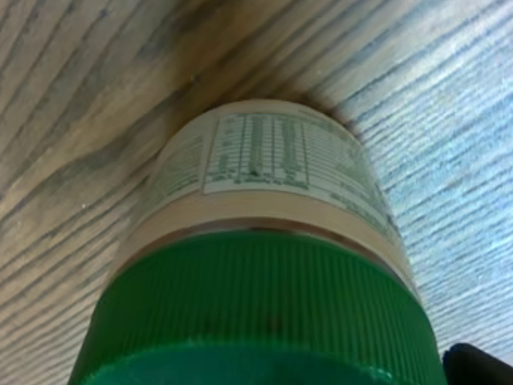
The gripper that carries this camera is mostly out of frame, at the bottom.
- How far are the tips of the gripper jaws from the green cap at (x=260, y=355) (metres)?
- 0.034 metres
